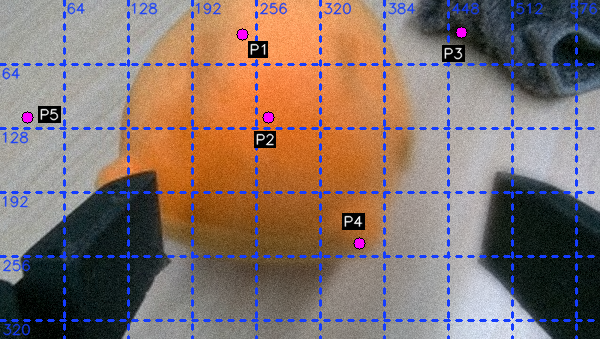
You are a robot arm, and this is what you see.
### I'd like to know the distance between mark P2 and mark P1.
Straight line: 32 mm.

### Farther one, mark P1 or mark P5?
Mark P5 is deeper.

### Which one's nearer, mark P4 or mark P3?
That's mark P4.

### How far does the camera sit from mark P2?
Depth: 137 mm.

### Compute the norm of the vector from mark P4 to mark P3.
approx 215 mm

